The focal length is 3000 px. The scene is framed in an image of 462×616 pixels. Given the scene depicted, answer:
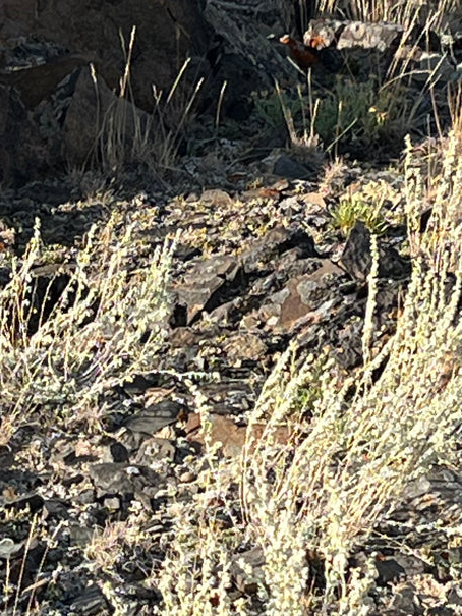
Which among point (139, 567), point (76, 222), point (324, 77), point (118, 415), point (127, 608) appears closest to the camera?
point (127, 608)

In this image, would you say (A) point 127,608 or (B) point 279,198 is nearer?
(A) point 127,608

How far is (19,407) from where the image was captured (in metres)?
8.89

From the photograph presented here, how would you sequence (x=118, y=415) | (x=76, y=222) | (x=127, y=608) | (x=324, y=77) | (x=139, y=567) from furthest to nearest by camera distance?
1. (x=324, y=77)
2. (x=76, y=222)
3. (x=118, y=415)
4. (x=139, y=567)
5. (x=127, y=608)

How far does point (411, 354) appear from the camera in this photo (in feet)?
28.1

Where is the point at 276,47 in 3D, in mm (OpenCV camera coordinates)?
(210, -1210, 13975)

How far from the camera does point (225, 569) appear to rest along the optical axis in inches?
216

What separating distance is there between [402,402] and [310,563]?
0.61m

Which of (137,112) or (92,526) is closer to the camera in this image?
(92,526)

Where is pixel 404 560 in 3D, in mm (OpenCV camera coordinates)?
(445, 647, 7699)

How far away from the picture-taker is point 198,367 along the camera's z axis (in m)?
9.46

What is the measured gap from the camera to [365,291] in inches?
384

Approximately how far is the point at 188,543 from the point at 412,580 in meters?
0.58

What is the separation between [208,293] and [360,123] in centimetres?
276

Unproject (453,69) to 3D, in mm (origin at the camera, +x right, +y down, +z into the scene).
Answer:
(1036, -1109, 14034)

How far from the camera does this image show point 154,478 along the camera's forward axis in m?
8.35

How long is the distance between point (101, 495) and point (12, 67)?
419cm

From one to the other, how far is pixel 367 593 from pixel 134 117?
5.13 m

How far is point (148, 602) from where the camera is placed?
7.36 m

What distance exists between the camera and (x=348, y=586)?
7060 mm

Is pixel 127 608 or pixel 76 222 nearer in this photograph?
pixel 127 608

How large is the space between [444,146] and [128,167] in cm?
128

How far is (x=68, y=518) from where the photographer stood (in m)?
8.02
